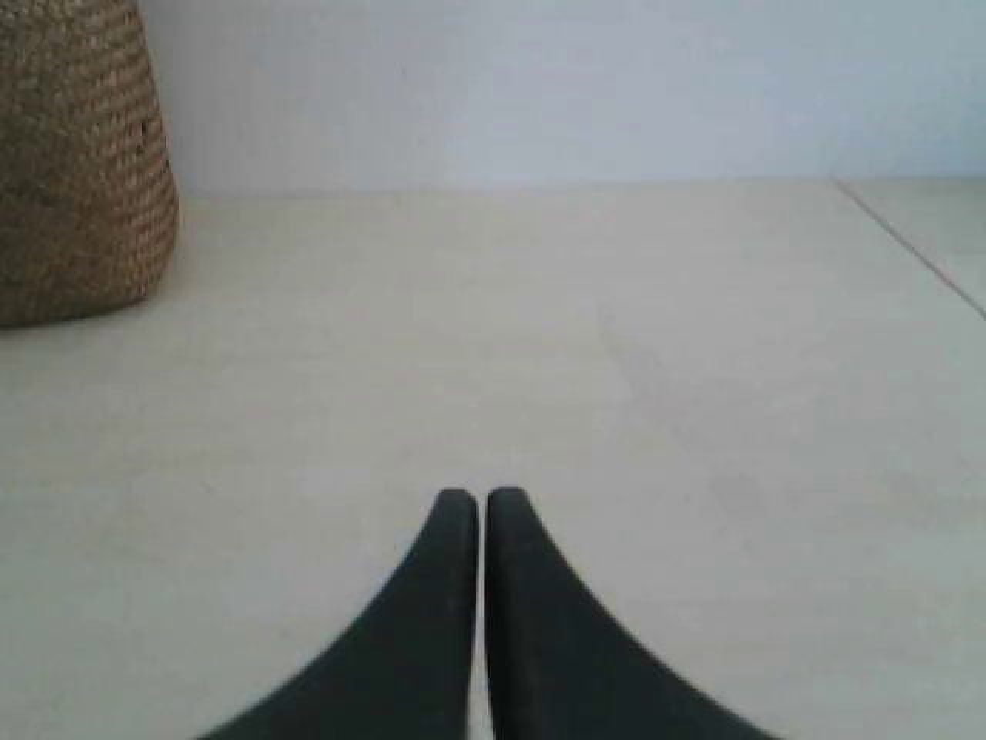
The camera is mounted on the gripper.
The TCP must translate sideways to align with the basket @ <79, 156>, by 9.4in to the left.
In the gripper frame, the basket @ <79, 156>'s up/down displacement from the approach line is 0.5in up.
